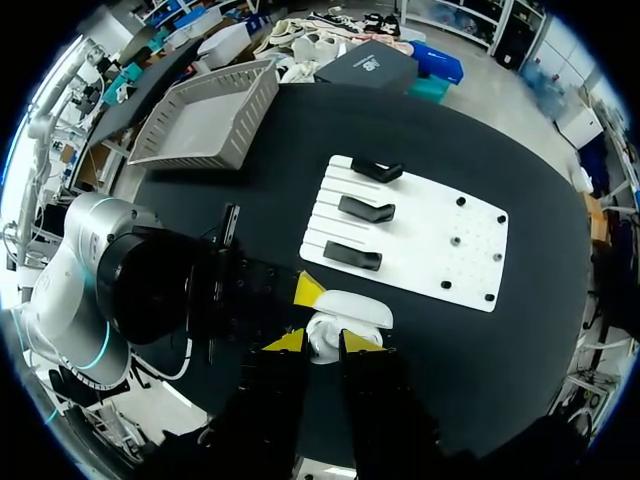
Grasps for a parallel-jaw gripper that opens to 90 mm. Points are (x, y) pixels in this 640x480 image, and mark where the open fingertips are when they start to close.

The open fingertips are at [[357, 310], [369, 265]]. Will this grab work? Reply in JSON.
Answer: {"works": false, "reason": "finger_hits_object"}

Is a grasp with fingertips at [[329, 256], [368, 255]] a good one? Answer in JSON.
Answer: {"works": false, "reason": "too_narrow"}

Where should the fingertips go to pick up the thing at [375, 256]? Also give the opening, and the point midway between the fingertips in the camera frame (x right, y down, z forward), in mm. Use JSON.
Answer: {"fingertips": [[347, 273], [356, 241]], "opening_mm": 42, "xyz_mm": [35, 8, 263]}

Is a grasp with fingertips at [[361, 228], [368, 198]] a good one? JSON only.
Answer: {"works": true}

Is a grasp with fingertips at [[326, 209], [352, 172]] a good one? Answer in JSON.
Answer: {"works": false, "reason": "slips"}

